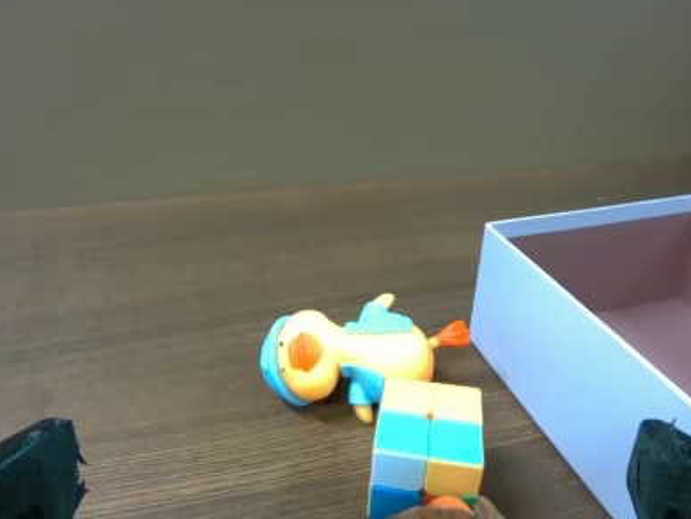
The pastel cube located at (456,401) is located 20 centimeters from the end effector's fingertips.
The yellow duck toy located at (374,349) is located 23 centimeters from the end effector's fingertips.
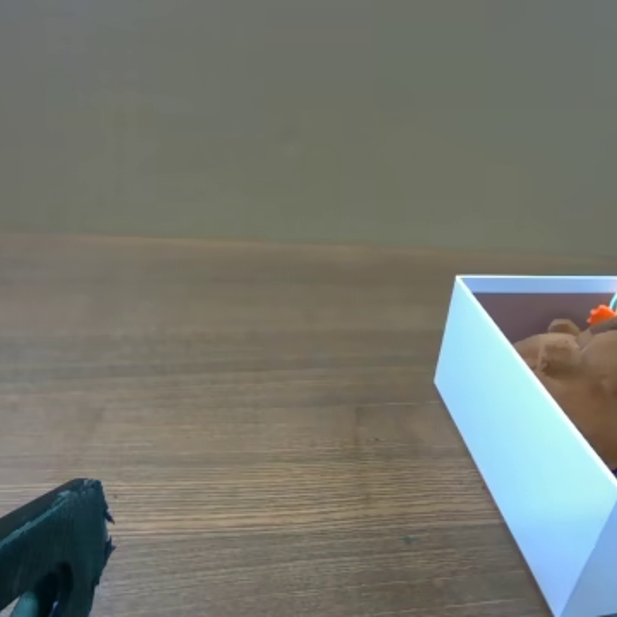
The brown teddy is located 24 centimeters from the end effector's fingertips.
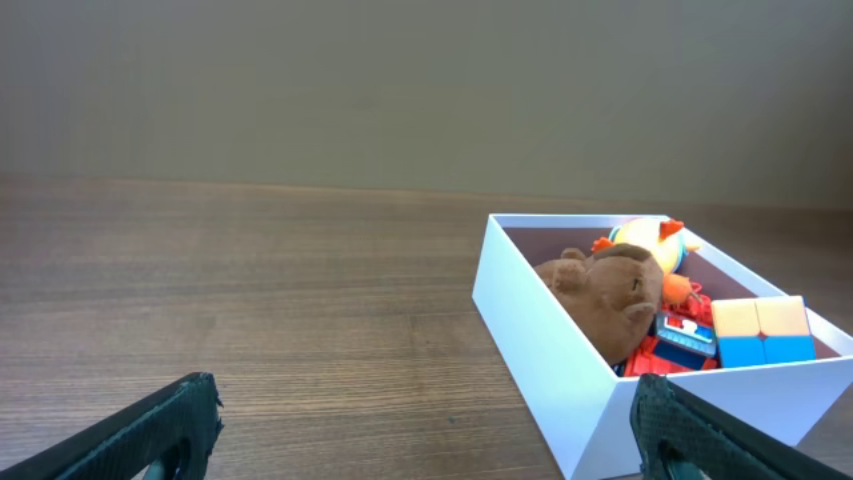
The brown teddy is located 24 centimeters from the end effector's fingertips.
